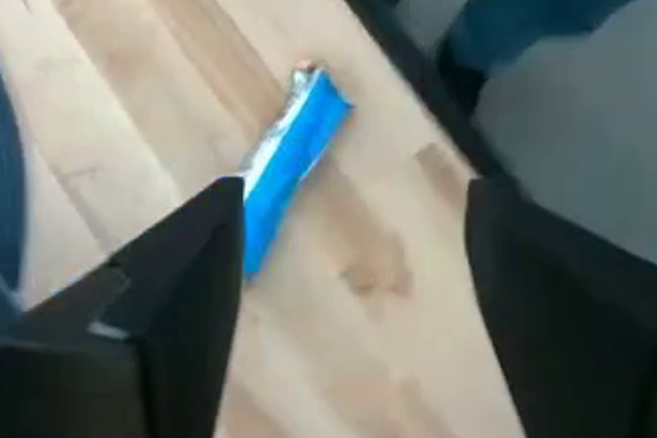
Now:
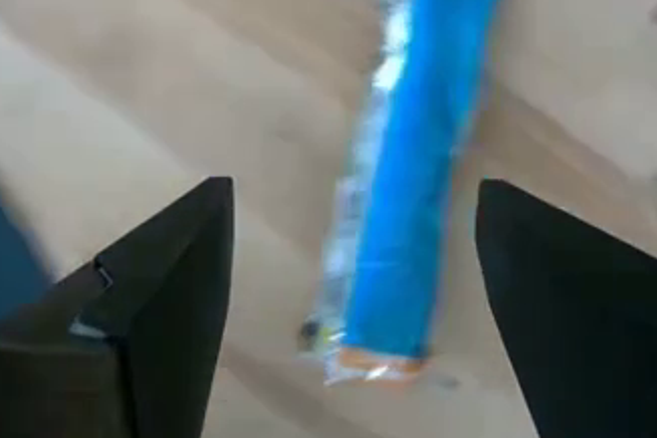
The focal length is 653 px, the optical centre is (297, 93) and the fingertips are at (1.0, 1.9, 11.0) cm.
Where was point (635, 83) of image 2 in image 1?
[396, 183]
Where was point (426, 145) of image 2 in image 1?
[290, 171]
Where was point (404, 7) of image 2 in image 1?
[302, 98]
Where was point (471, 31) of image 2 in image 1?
[329, 122]
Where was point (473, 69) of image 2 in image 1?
[323, 142]
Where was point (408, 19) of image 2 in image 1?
[301, 104]
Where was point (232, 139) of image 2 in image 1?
[178, 136]
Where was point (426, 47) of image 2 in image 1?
[307, 119]
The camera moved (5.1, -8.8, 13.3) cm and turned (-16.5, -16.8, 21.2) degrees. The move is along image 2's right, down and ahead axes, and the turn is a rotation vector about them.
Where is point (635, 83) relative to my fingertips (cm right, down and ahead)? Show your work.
In image 1: (396, 183)
Lens distortion: small
Corrected for the turn = (396, 183) rotated by (16.5, 16.8, -21.2) degrees = (599, -89)
Disparity in y = -89 - 83 = -172 px
Pixels from centre = -89 - 93 = -182 px
Depth = (focal length * move down - pixels from centre * move ahead) / disparity = (653 * (-8.8) - (-182) * 13.3) / (-172) = (-5746.4 - (-2420.6)) / (-172) = -3325.8 / (-172) = 19.3 cm
Right of the camera ~ 10.1 cm
Down from the camera ~ -0.3 cm
From the fingertips = (right, down, depth) - fingertips = (10.1, -0.3, 19.3) - (1.0, 1.9, 11.0) = (9.1, -2.2, 8.3) cm
Between the fingers? no
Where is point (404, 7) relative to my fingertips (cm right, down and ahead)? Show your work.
In image 1: (302, 98)
Lens distortion: small
Corrected for the turn = (302, 98) rotated by (16.5, 16.8, -21.2) degrees = (465, -136)
Disparity in y = -136 - 7 = -143 px
Pixels from centre = -136 - 93 = -229 px
Depth = (focal length * move down - pixels from centre * move ahead) / disparity = (653 * (-8.8) - (-229) * 13.3) / (-143) = (-5746.4 - (-3045.7)) / (-143) = -2700.7 / (-143) = 18.9 cm
Right of the camera = (x - centre x) * depth / focal length = (404 - 297) * 18.9 / 653 = 3.1 cm
Down from the camera = (y - centre y) * depth / focal length = (7 - 93) * 18.9 / 653 = -2.5 cm
From the fingertips = (right, down, depth) - fingertips = (3.1, -2.5, 18.9) - (1.0, 1.9, 11.0) = (2.1, -4.4, 7.9) cm
Between the fingers? no
